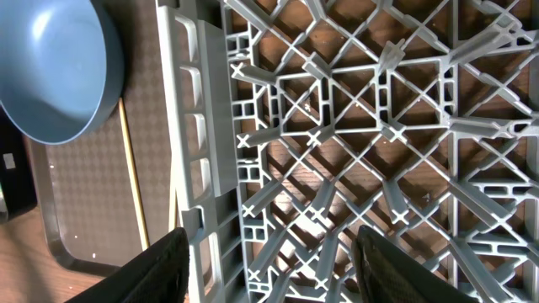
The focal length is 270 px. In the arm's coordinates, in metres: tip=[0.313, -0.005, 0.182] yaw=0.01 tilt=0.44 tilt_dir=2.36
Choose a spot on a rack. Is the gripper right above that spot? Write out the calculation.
Rack: at (354, 126)
Going straight down, the gripper lands at: (327, 164)
Offset right in the image ≈ 0.023 m
Offset up in the image ≈ 0.038 m
Image right, in the arm's axes = (cos(yaw), sin(yaw)) = (cos(0.01), sin(0.01)) = (1.000, 0.010)
Image up, in the arm's axes = (-sin(yaw), cos(yaw)) = (-0.010, 1.000)
Move = offset right × image right + offset up × image up = 0.023 × (1.000, 0.010) + 0.038 × (-0.010, 1.000) = (0.023, 0.038) m
Target = tip + move = (0.313, -0.005) + (0.023, 0.038) = (0.336, 0.033) m
Length of the move = √(0.023² + 0.038²) = 0.044 m
Lined up (within 0.02 m)? 0.044 ≥ 0.02, so no
